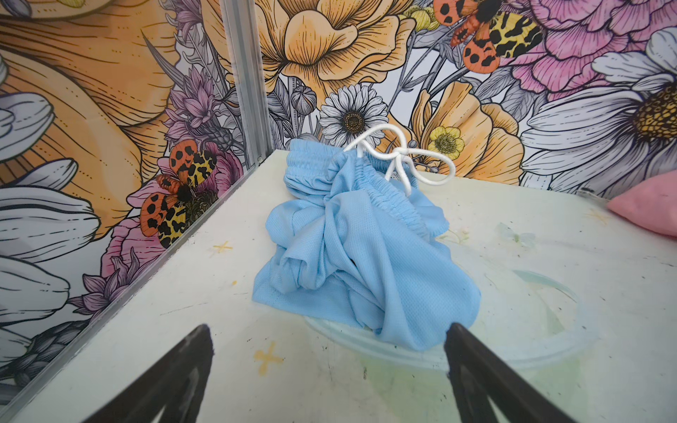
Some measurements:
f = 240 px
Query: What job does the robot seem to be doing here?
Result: Picking up or folding clothing
Query: Camera-wise, point [157, 298] or point [388, 279], which is closer? Answer in a sentence.
Result: That's point [388, 279].
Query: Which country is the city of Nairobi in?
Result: Nairobi is in Kenya.
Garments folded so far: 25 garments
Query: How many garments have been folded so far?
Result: 25 garments
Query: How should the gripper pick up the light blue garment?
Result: Pinch a fold of the fabric gently and lift it slowly so it doesn't snag or drag.
Query: Measure the straight-line distance from point [388, 279] to the cloth at [352, 249]. Tell me briefly.
Result: ~3.6 cm
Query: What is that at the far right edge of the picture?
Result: It's a soft-looking pink item, only partly in view.
